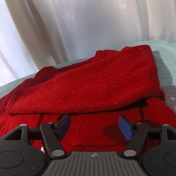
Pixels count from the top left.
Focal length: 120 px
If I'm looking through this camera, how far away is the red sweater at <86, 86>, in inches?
10.7 inches
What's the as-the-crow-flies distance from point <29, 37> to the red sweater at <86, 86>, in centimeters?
36.3 centimeters
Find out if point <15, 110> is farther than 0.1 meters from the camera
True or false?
True
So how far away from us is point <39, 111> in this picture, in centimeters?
26.8 centimeters
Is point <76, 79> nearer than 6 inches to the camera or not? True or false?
False
